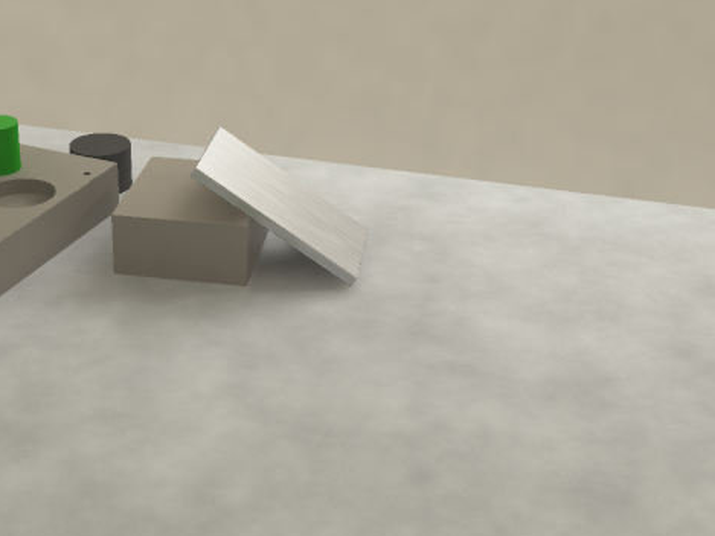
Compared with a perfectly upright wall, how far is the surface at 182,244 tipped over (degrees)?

0

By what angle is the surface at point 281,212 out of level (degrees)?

33

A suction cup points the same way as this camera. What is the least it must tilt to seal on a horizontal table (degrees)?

62

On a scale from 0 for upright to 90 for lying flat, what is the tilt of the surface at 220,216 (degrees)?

89

